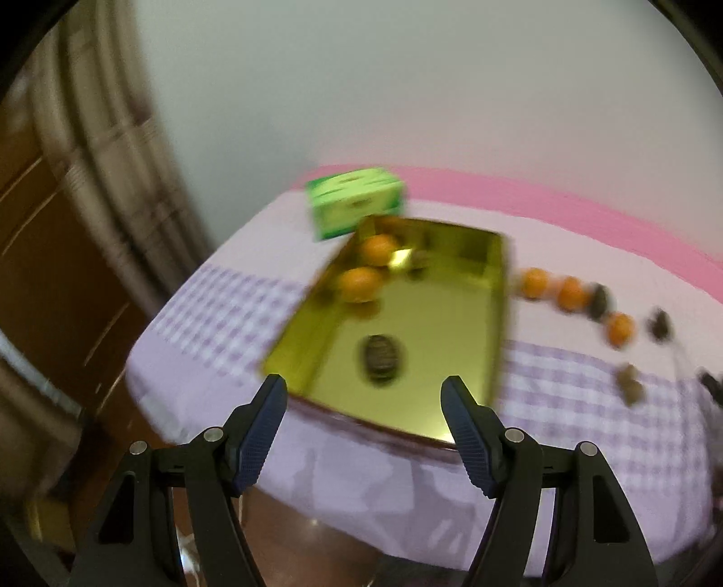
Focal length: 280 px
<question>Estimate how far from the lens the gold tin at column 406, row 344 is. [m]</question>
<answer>0.259</answer>
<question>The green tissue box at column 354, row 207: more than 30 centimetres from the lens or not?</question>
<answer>Yes.</answer>
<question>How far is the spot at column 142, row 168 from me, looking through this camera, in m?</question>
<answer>0.682</answer>
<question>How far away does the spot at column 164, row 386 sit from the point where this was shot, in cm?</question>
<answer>25.4</answer>
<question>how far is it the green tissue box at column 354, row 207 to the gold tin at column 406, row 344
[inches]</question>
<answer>8.4</answer>
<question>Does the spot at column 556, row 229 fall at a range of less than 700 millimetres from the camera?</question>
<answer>Yes.</answer>
